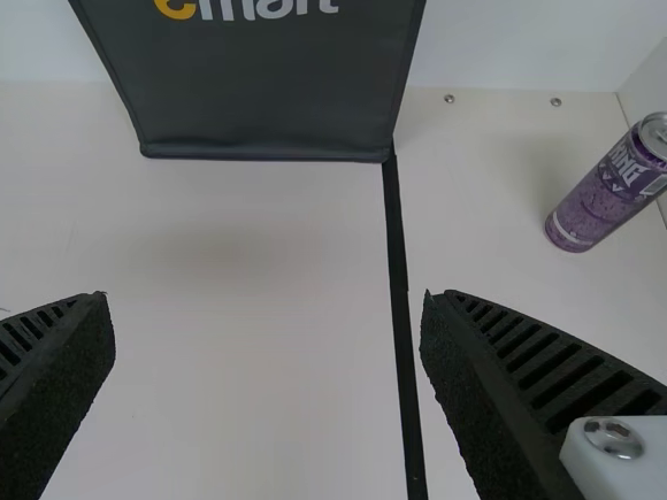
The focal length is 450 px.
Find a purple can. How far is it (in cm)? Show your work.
Pixel: (610, 190)
Edges: (595, 164), (642, 208)
Span in pixels = sqrt((642 - 595)**2 + (208 - 164)**2) = 64 px
Physical span ~ 5.8 cm
Depth = focal length * physical span / span in pixels = 450 * 5.8 / 64 = 40.8 cm
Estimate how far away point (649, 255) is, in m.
0.498
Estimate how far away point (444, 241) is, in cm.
49.9
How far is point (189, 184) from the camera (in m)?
0.522
